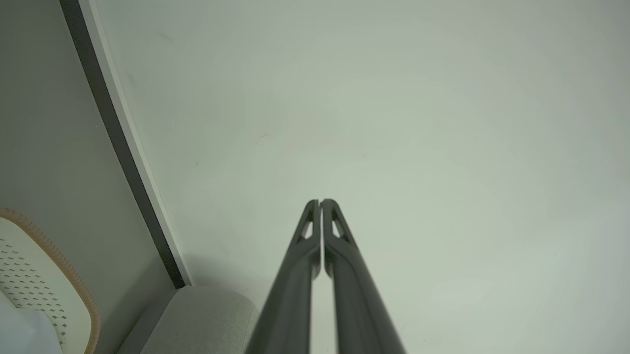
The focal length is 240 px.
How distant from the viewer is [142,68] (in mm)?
495

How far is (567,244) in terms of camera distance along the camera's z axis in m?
0.696

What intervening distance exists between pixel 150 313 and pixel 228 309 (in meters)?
0.206

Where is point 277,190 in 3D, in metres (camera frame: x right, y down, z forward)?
(-0.101, 0.008, 0.637)

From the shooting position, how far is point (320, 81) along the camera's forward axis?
1.654ft

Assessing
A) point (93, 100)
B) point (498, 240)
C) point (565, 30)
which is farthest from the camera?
point (498, 240)

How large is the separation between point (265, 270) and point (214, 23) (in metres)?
0.680

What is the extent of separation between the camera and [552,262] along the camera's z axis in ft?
2.409

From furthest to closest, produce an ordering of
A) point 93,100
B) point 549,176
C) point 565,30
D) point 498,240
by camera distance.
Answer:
point 498,240, point 549,176, point 93,100, point 565,30

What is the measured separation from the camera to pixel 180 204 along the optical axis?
666 millimetres

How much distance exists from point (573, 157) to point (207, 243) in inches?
40.12

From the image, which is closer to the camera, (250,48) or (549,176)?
(250,48)

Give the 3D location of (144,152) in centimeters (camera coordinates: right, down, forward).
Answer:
(-42.8, -8.6, 59.0)

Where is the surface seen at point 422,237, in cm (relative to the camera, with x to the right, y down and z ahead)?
(31.8, 15.1, 70.9)

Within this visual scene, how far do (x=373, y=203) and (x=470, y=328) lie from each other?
74.2 centimetres

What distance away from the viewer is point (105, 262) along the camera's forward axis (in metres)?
0.553

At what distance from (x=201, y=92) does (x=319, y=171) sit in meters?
0.322

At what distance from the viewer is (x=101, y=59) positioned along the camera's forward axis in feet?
1.557

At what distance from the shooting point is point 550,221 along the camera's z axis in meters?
0.661

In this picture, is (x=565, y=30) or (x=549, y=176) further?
(x=549, y=176)

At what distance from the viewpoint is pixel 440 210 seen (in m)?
0.660

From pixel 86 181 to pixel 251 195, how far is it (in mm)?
360
